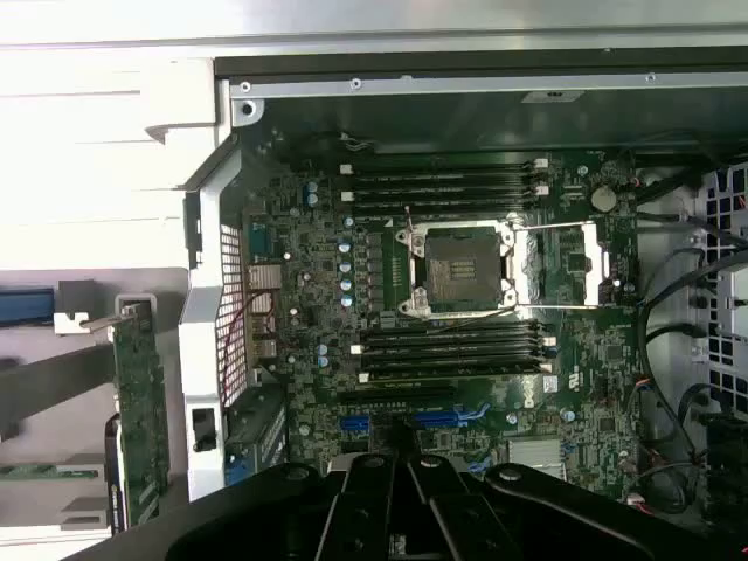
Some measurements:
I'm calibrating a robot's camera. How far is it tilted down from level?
89°
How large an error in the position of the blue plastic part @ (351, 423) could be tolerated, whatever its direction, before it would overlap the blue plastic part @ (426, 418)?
3.7 cm
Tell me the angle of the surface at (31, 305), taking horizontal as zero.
89°
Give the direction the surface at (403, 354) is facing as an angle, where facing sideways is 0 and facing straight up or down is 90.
87°
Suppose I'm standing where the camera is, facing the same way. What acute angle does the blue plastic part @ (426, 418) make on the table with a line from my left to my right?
0°
